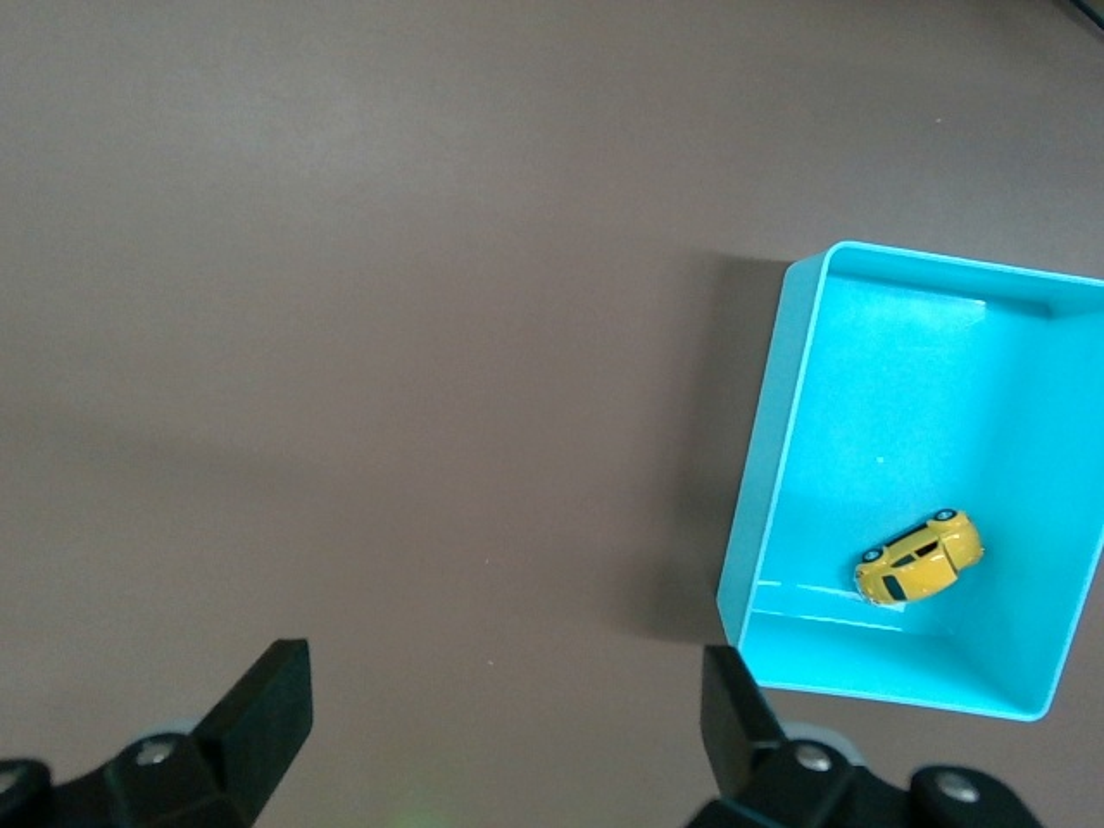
Could you tell me how far apart the car @ (920, 558) and the bin @ (759, 483) really are?
A. 50 millimeters B. 159 millimeters C. 89 millimeters
B
Give me the depth of the bin.
A. 127 millimeters B. 200 millimeters C. 496 millimeters D. 315 millimeters
C
Longest side of the car — how long?
A. 156 millimeters B. 102 millimeters
B
